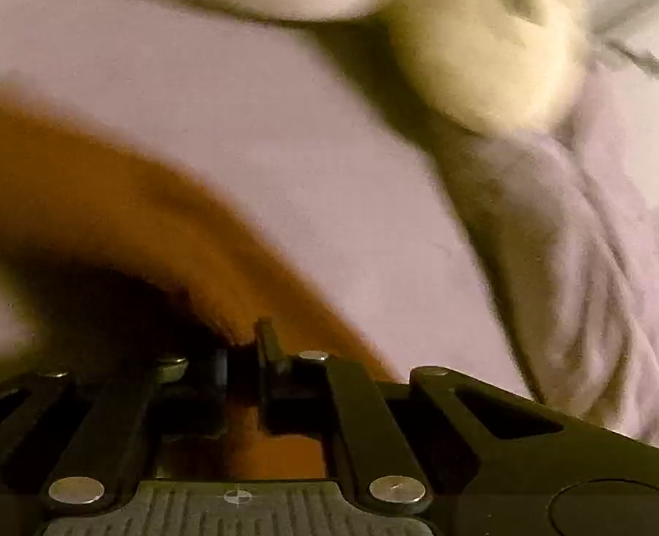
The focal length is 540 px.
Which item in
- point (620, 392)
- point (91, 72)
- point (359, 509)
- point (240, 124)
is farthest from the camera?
point (620, 392)

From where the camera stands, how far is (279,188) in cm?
29.2

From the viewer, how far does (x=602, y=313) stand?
501mm

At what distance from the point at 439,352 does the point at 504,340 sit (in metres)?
0.153

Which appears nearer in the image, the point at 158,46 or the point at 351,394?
the point at 351,394

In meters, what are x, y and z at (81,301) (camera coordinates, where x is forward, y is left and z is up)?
(0.170, 0.083, -0.013)

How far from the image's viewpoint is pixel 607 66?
1920mm

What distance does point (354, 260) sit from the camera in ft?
1.073

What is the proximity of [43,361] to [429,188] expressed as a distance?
1.269 feet

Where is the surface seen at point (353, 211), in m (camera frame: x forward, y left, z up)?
(0.350, -0.016, 0.036)

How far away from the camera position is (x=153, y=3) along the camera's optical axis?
0.260m

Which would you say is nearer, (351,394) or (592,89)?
(351,394)

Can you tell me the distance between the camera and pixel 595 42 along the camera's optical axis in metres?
1.926

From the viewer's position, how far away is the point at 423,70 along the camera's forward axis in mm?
408

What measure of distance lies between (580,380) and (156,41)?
1.554 ft

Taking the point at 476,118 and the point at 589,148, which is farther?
the point at 589,148

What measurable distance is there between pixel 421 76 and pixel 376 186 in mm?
102

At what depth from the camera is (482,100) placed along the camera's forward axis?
1.375 ft

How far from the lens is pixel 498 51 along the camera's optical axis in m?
0.395

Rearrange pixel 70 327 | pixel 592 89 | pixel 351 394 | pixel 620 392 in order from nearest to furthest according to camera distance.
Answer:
pixel 351 394 < pixel 70 327 < pixel 620 392 < pixel 592 89

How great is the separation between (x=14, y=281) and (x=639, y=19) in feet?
7.821

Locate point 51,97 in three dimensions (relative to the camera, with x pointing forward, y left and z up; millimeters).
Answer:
(187, 109, 66)

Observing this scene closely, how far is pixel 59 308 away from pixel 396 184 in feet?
1.010
